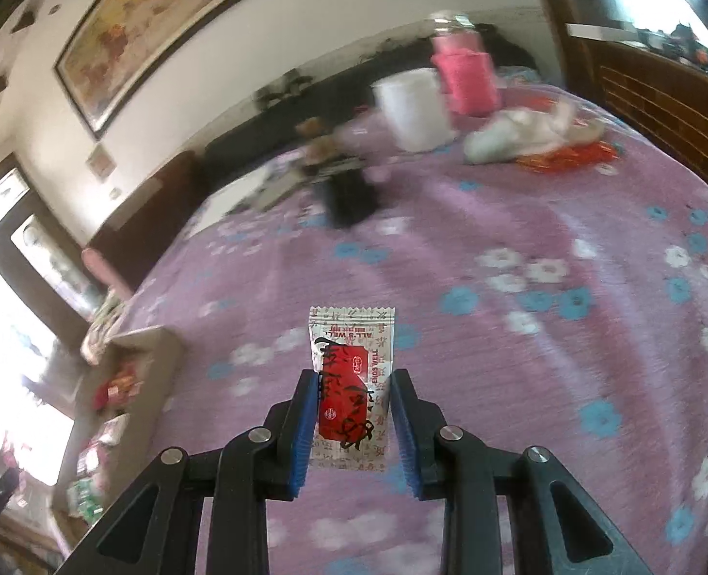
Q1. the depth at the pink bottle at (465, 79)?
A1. About 34.5 cm.

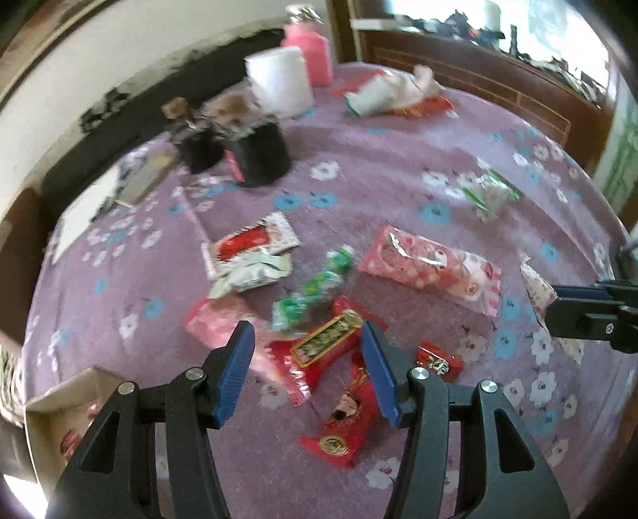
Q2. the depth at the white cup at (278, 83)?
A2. About 27.4 cm.

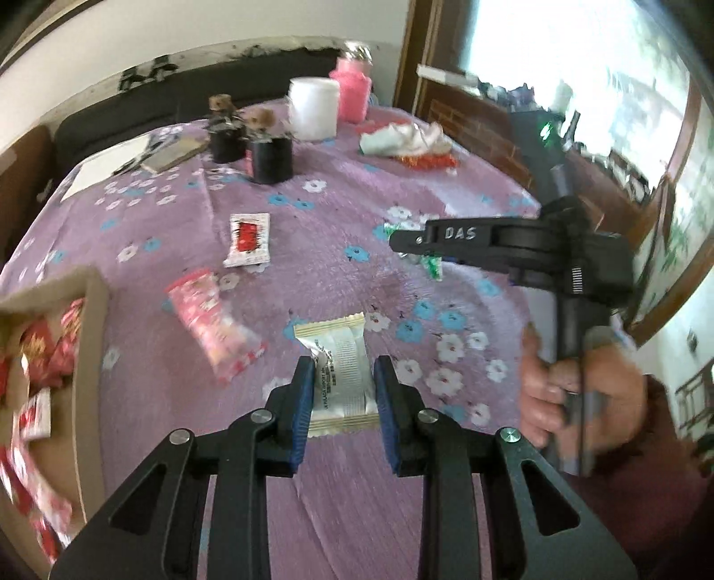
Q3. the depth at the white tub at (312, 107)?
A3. About 36.9 cm.

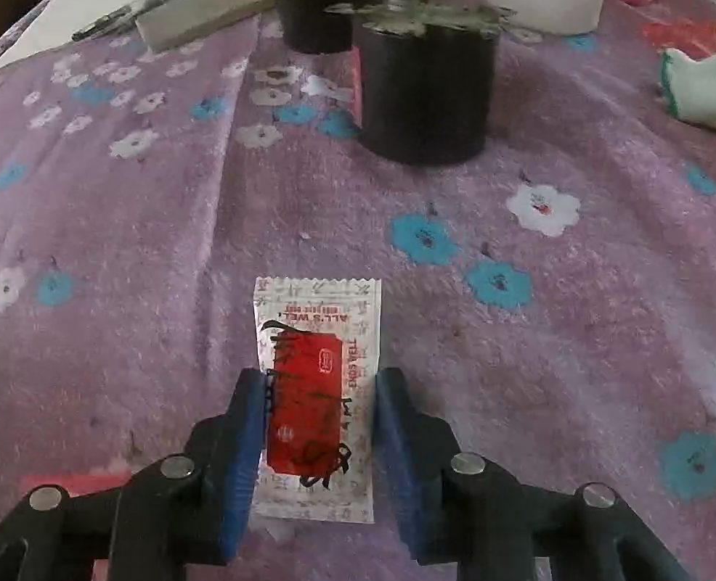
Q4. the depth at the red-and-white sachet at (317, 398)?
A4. About 12.0 cm.

